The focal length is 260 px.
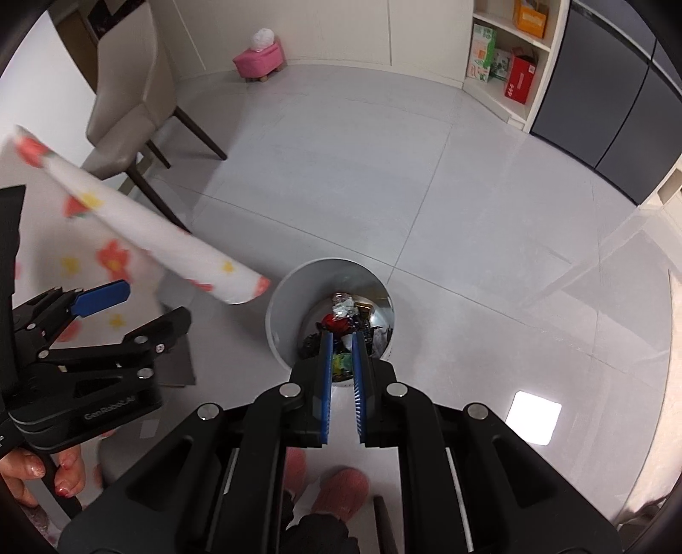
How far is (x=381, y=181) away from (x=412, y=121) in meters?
0.417

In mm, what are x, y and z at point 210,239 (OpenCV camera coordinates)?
(-475, -127, 875)

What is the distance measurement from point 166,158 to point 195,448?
164.8 centimetres

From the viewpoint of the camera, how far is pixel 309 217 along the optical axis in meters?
0.849

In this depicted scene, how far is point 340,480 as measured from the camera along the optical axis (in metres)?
0.509

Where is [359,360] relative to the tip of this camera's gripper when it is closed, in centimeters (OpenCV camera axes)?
(0.7, -0.2, -2.9)

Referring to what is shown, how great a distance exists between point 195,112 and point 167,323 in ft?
6.181

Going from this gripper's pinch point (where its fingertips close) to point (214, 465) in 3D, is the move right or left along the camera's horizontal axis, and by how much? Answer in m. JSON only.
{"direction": "left", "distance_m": 0.035}

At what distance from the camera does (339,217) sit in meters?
0.835

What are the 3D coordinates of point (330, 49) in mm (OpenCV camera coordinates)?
(-64, -1406, 1196)

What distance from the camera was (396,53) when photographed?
1079mm

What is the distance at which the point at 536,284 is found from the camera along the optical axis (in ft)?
2.191

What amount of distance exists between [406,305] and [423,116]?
88.5cm

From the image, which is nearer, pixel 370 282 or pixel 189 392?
pixel 370 282

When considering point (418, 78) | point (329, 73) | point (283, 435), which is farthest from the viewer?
point (329, 73)

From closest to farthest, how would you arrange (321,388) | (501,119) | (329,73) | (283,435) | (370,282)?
(283,435), (321,388), (370,282), (501,119), (329,73)

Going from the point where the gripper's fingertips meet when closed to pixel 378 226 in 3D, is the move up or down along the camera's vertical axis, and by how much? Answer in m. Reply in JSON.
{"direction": "up", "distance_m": 0.183}

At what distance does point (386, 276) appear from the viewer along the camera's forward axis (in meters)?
0.739

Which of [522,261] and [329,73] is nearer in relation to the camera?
[522,261]

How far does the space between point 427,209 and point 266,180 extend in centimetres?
60.8

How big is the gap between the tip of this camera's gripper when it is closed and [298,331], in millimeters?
508

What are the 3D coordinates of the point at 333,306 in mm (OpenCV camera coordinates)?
(-17, 79, 638)

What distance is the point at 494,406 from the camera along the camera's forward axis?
22.10 inches

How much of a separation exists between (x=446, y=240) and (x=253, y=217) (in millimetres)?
653

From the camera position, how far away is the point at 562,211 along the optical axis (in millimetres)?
748

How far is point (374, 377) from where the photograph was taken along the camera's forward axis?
0.295ft
